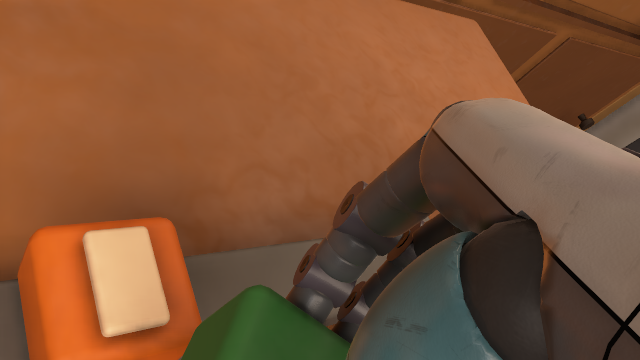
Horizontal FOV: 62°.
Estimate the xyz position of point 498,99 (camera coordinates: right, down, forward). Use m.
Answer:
(0.050, -0.022, 0.148)

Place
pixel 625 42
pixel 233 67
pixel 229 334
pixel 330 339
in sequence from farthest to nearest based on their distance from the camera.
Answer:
pixel 625 42 > pixel 233 67 > pixel 330 339 > pixel 229 334

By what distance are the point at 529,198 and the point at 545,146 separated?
0.045 feet

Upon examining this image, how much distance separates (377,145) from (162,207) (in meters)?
0.252

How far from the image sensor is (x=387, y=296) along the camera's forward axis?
0.107 meters

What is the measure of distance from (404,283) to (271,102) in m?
0.409

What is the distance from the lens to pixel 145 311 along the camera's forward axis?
23.8 cm

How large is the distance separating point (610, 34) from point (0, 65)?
1.688 meters

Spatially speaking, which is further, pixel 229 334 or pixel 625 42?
pixel 625 42

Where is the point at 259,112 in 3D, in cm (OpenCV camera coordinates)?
(-5.5, -6.1, 48.1)

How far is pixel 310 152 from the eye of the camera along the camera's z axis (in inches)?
19.27

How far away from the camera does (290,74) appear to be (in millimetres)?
537

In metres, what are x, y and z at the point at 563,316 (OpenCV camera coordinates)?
(0.036, 0.020, 0.079)

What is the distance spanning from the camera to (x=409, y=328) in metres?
0.098

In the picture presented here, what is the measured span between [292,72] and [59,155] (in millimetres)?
254

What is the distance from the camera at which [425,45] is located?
73.8cm

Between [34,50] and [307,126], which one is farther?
[307,126]

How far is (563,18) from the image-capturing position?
1.412m

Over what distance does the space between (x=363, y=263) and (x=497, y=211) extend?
0.103 metres

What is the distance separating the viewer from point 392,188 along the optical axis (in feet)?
0.579

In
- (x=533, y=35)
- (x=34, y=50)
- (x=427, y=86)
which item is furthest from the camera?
(x=533, y=35)

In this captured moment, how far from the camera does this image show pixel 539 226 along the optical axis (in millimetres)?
92

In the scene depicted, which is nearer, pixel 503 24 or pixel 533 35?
pixel 503 24
